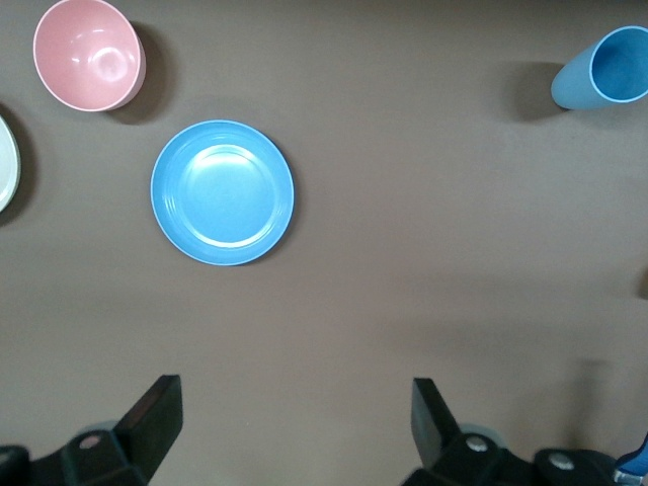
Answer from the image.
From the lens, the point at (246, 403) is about 60.2 cm away.
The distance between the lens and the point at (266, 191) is 54.4 cm.
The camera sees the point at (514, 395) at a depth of 58.1 cm.
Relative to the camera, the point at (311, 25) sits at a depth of 51.6 cm.
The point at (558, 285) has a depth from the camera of 55.3 cm.
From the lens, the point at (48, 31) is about 49.0 cm away.
